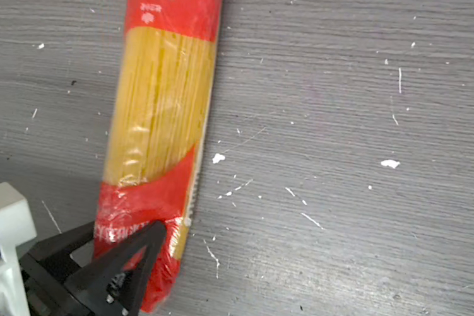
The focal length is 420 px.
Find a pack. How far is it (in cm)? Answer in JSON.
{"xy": [170, 67], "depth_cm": 30.7}
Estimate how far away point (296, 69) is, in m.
0.329
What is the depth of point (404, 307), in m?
0.319
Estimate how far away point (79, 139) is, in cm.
38.6
